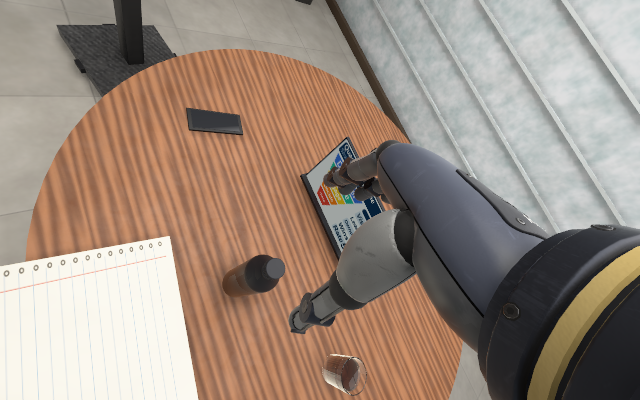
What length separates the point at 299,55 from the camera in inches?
89.10

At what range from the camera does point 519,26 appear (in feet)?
5.826

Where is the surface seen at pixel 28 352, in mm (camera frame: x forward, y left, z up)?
(397, 470, -246)

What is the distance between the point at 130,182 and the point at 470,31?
2.561 meters

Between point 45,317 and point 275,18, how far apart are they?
263.9 cm

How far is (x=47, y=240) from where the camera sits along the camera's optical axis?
46.1 centimetres

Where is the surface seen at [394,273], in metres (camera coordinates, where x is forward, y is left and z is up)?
(0.098, -0.030, -0.029)

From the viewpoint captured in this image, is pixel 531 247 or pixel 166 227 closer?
pixel 531 247

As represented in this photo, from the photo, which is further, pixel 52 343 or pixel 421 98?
pixel 421 98

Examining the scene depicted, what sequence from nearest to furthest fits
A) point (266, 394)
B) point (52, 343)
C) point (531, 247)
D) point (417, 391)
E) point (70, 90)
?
point (531, 247)
point (52, 343)
point (266, 394)
point (417, 391)
point (70, 90)

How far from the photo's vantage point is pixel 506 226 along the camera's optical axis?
0.075 metres

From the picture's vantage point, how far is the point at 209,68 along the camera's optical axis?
788 millimetres

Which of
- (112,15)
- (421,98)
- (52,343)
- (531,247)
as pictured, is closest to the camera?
(531,247)

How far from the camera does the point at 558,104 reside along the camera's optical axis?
5.666ft

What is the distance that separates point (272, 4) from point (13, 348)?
2844 mm

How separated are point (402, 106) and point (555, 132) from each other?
1267 millimetres

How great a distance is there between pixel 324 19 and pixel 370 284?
10.864 feet

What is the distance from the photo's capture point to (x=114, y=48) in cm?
134.6

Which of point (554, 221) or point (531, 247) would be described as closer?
point (531, 247)

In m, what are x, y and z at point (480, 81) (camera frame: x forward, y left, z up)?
(2.031, -1.325, 0.978)

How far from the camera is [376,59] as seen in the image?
2681mm

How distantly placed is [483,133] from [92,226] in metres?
2.538

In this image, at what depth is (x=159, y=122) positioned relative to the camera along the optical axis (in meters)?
0.646
